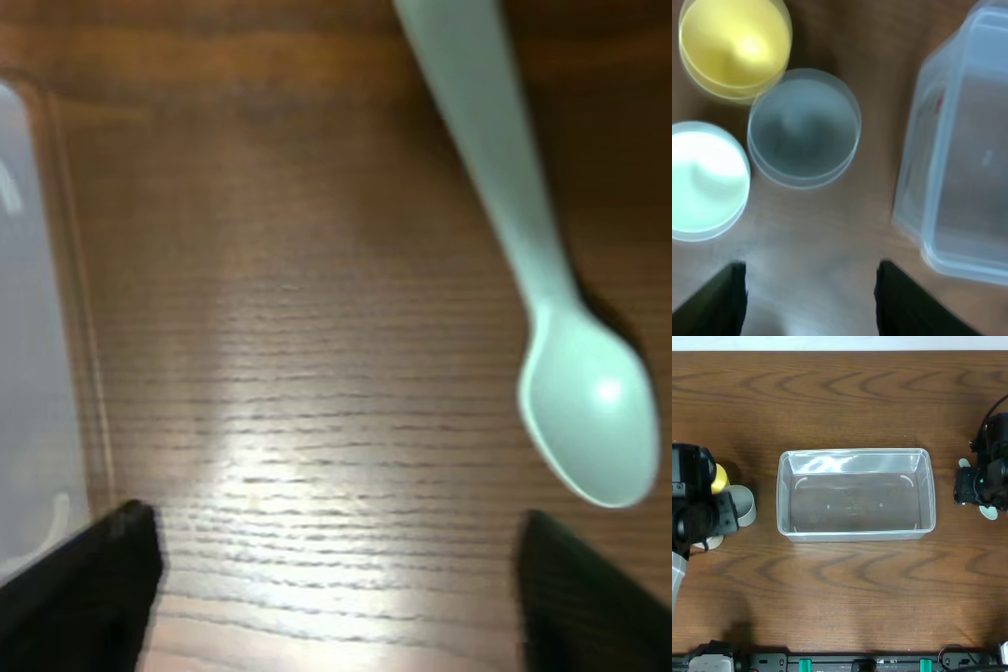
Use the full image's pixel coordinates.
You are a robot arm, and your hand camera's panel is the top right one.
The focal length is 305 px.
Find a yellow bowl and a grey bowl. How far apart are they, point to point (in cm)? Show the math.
Yellow bowl: pixel (734, 47), depth ≈ 25.2 cm
Grey bowl: pixel (804, 127), depth ≈ 28.8 cm
Gap in the image plane ≈ 8.5 cm
Depth gap = 28.8 - 25.2 = 3.6 cm
Straight-line distance = √(gap in the image plane² + depth gap²) = √(8.5² + 3.6²) = 9.2 cm
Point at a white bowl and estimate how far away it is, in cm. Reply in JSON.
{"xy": [692, 180], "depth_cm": 27.1}
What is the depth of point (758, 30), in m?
0.239
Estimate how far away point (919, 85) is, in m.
0.291
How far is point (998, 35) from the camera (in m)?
0.219
